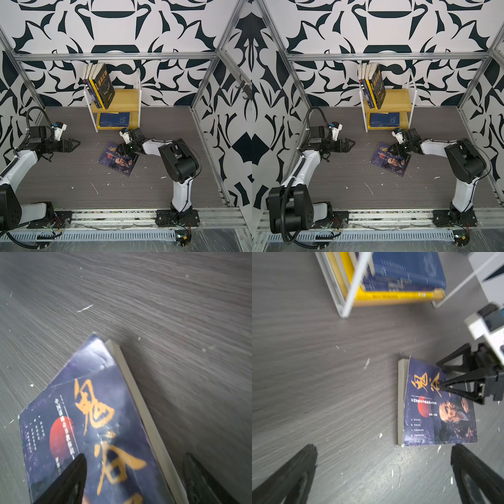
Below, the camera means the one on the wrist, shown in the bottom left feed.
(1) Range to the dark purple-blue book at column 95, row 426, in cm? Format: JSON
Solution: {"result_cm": 11}
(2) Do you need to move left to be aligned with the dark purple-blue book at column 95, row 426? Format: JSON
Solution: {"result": true}
